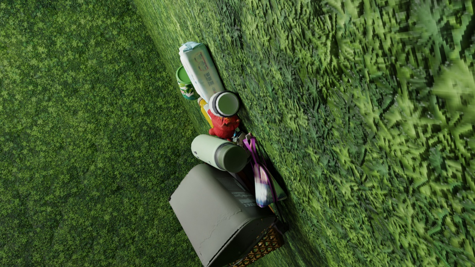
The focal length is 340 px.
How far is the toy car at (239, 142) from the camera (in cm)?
94.6
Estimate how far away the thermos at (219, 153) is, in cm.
90.5
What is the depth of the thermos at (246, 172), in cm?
109.1
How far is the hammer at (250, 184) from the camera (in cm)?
100.0
